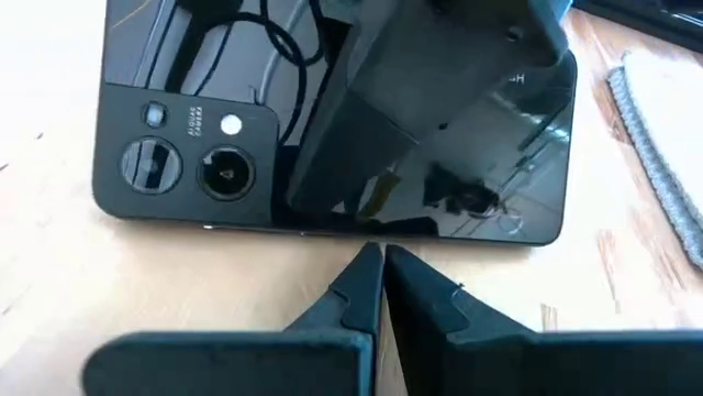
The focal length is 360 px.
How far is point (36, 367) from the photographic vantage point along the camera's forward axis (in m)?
0.084

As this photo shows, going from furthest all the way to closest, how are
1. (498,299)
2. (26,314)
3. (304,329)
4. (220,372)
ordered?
1. (498,299)
2. (26,314)
3. (304,329)
4. (220,372)

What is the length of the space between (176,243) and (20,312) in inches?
1.49

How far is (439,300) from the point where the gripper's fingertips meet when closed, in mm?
41

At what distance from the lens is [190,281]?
0.329ft

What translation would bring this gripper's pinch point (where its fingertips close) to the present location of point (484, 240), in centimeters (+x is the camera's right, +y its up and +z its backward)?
(3.2, 0.7, -0.4)

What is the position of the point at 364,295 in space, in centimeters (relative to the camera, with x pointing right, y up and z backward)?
(0.2, -1.9, -7.1)

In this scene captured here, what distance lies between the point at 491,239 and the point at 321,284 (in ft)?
0.183

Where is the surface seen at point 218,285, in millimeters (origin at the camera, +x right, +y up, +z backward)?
(-39, -24, -102)

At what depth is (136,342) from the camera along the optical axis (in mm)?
34

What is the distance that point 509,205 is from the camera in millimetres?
115

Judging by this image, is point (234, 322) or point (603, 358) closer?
point (603, 358)

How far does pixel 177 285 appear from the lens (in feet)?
0.325

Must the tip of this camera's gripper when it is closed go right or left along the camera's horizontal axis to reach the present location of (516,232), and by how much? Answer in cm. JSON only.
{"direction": "right", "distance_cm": 4.3}

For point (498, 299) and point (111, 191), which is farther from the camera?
point (498, 299)

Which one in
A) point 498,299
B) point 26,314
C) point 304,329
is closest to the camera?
point 304,329

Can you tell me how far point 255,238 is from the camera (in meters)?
0.111

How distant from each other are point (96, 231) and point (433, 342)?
3.73 inches

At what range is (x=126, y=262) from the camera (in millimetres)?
98

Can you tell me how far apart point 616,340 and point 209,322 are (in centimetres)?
9.3

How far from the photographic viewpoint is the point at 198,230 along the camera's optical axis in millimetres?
107

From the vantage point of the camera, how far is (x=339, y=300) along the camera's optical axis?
0.069 m

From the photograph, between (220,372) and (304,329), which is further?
(304,329)

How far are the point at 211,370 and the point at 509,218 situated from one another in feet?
0.340

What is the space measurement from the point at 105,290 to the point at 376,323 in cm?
7.7

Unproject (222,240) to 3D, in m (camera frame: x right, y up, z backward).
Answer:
(-0.040, -0.012, -0.108)
